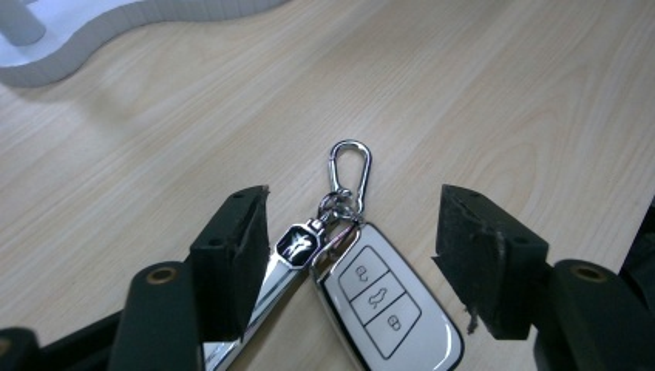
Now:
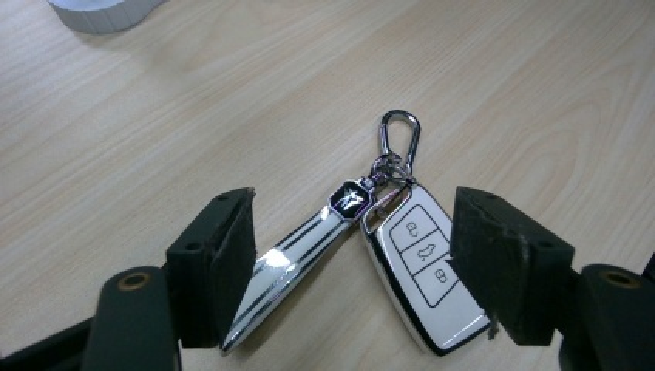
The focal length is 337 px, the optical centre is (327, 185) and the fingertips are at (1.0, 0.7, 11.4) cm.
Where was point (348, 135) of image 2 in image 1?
[297, 171]
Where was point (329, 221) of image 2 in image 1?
[277, 272]
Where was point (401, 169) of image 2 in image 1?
[349, 208]
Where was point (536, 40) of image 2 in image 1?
[489, 50]
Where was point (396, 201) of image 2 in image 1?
[347, 241]
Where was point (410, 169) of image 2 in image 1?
[361, 204]
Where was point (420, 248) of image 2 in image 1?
[371, 294]
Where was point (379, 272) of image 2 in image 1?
[331, 322]
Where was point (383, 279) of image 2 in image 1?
[336, 329]
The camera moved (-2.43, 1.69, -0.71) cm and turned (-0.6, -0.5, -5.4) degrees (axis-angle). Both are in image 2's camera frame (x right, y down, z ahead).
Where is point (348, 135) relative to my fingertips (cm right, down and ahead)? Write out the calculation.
In image 1: (297, 171)
Lens distortion: small
Corrected for the turn = (297, 171) rotated by (0.6, 0.5, 5.4) degrees = (302, 165)
Shift in x = 302 - 348 = -46 px
Pixels from centre = 302 - 327 = -25 px
Depth = (focal length × move right - pixels from centre × move ahead) / shift = (337 × (-2.43) - (-25) × (-0.71)) / (-46) = (-818.91 - 17.75) / (-46) = -836.66 / (-46) = 18.2 cm
Right of the camera = (x - centre x) × depth / focal length = (348 - 327) × 18.2 / 337 = 1.1 cm
Down from the camera = (y - centre y) × depth / focal length = (135 - 185) × 18.2 / 337 = -2.7 cm
Offset = (right, down, depth) - fingertips = (1.1, -2.7, 18.2) - (1.0, 0.7, 11.4) = (0.1, -3.4, 6.8) cm
If I closed now, would that point be between the fingertips? no
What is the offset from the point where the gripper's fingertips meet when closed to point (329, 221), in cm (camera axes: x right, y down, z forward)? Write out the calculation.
In image 1: (277, 272)
Lens distortion: small
Corrected for the turn = (277, 272) rotated by (0.6, 0.5, 5.4) degrees = (272, 263)
Shift in x = 272 - 329 = -57 px
Pixels from centre = 272 - 327 = -55 px
Depth = (focal length × move right - pixels from centre × move ahead) / shift = (337 × (-2.43) - (-55) × (-0.71)) / (-57) = (-818.91 - 39.05) / (-57) = -857.96 / (-57) = 15.1 cm
Right of the camera = (x - centre x) × depth / focal length = (329 - 327) × 15.1 / 337 = 0.1 cm
Down from the camera = (y - centre y) × depth / focal length = (221 - 185) × 15.1 / 337 = 1.6 cm
Offset = (right, down, depth) - fingertips = (0.1, 1.6, 15.1) - (1.0, 0.7, 11.4) = (-0.9, 0.9, 3.7) cm
If I closed now, would that point be between the fingertips? no
